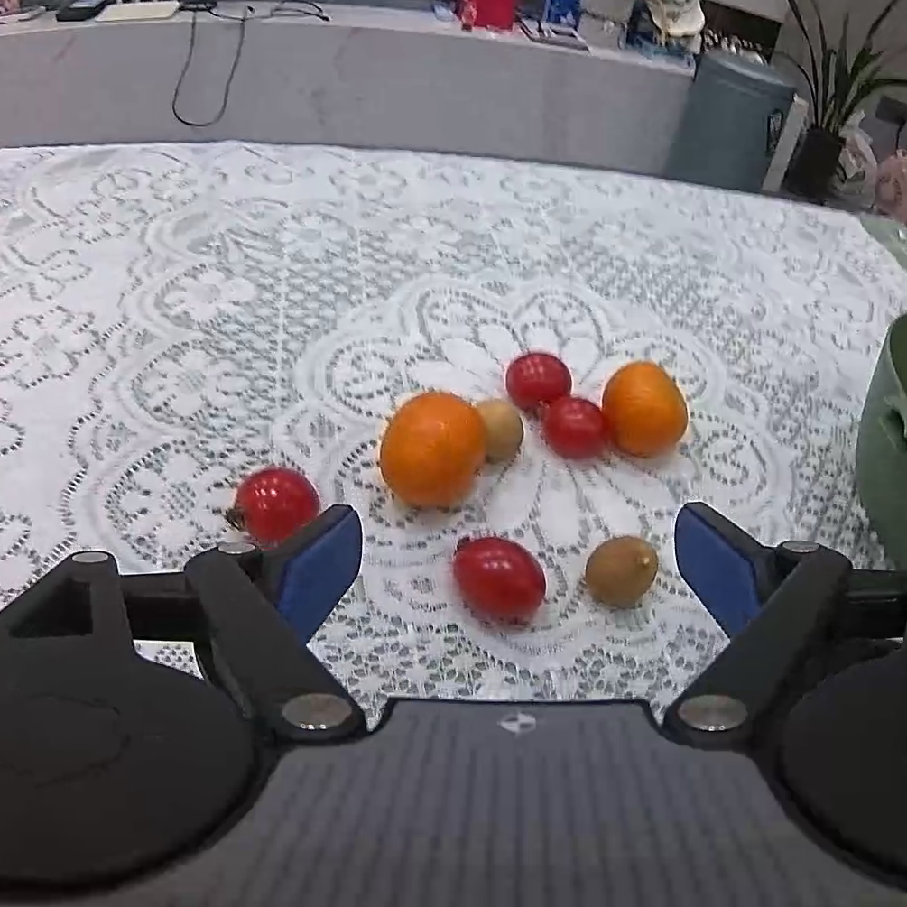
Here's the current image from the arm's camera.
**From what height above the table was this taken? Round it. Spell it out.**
Twenty-two centimetres

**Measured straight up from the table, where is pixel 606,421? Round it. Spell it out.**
Two centimetres

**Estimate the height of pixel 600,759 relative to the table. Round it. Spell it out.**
Sixteen centimetres

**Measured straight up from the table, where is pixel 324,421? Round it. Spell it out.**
Zero centimetres

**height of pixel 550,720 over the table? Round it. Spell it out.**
Sixteen centimetres

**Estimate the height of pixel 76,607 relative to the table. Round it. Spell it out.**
Thirteen centimetres

